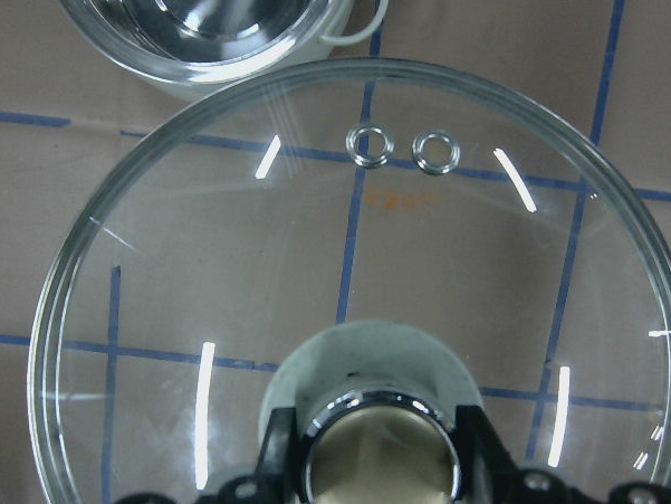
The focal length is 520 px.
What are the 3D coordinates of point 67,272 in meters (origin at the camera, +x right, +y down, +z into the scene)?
(-0.099, 0.007, 0.193)

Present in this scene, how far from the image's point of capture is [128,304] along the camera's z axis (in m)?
0.51

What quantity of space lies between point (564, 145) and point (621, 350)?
1.377 ft

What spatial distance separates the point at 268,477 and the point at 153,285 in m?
0.42

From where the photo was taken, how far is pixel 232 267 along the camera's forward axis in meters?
0.51

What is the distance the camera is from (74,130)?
1.742ft

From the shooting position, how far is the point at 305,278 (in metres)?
0.52

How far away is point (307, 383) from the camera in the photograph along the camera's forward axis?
0.16m

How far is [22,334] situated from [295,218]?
332 millimetres

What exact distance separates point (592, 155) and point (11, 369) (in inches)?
24.18

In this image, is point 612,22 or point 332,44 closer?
point 332,44

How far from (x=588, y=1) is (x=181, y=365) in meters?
0.54

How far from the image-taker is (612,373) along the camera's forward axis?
1.775 feet

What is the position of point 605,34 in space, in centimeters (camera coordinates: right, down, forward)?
(27.1, -21.9, 51.7)

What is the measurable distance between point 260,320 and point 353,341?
1.195 ft

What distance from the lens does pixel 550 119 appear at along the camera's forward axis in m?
0.20

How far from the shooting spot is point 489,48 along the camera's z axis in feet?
1.70

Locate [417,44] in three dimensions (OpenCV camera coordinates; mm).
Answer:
(82, -208, 518)

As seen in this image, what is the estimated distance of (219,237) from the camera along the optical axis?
498mm

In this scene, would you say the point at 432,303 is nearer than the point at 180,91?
No

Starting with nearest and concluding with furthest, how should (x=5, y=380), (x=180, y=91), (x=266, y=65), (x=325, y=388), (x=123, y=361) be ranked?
(x=325, y=388)
(x=266, y=65)
(x=180, y=91)
(x=123, y=361)
(x=5, y=380)

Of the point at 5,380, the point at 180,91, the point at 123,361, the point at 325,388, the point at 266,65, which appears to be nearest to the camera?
the point at 325,388

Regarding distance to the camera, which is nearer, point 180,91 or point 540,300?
point 180,91
